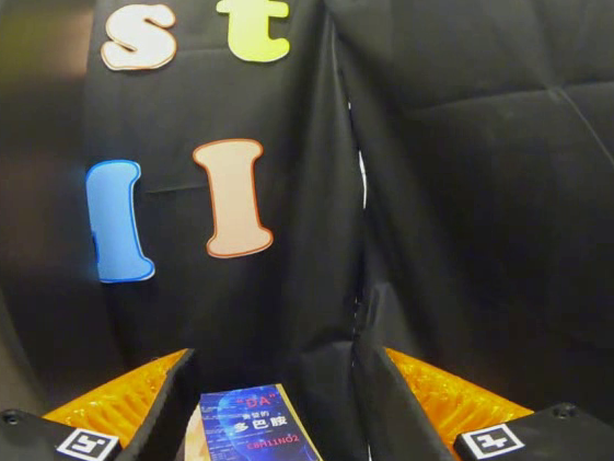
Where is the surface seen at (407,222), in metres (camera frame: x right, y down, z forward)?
(0.217, -0.017, 0.742)

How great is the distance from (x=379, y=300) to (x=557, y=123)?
24.55 inches

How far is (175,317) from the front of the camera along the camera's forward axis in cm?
78.8

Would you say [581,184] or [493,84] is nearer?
[581,184]

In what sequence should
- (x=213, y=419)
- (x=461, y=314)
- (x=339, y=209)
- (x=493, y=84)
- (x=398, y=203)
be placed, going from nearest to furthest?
1. (x=493, y=84)
2. (x=213, y=419)
3. (x=461, y=314)
4. (x=398, y=203)
5. (x=339, y=209)

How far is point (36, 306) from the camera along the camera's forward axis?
0.28 metres

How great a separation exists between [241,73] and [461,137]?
0.55 metres

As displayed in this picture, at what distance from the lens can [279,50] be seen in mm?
819

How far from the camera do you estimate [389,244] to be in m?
0.83

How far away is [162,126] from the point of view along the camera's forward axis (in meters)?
0.73

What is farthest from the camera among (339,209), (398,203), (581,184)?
(339,209)

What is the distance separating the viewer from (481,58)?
47.3 centimetres

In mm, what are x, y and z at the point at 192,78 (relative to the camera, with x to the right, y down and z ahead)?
(-271, -409, 741)

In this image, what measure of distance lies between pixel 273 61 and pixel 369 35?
0.856ft

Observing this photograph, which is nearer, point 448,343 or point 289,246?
point 448,343

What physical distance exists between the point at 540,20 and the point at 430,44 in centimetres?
25.2

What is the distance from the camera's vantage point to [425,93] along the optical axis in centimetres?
61.2

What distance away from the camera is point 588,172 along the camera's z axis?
1.170ft

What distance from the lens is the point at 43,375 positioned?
260 millimetres

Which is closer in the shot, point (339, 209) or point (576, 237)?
point (576, 237)

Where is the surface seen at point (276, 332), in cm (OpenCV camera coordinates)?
(-7.8, 30.6, 90.1)

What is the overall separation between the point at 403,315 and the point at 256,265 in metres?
0.39

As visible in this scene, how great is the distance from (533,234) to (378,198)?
0.42 meters
